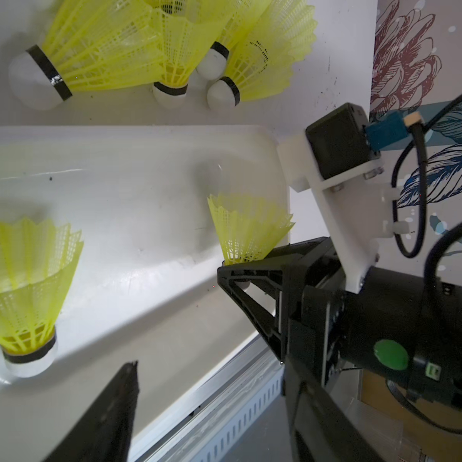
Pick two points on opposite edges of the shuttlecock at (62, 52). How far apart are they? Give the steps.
Real size: about 7.3 cm
Edge pixels: (9, 66), (153, 29)
Size in the image = sqrt((153 - 9)^2 + (66 - 29)^2) = 149 px
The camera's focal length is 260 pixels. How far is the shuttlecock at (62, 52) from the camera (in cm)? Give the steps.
Depth = focal length * real size / size in the image = 260 * 7.3 / 149 = 12.7 cm
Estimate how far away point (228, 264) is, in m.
0.211
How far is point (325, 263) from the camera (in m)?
0.161
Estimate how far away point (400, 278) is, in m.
0.143
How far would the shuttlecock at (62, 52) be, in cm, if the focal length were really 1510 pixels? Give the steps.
Depth = focal length * real size / size in the image = 1510 * 7.3 / 149 = 74.0 cm
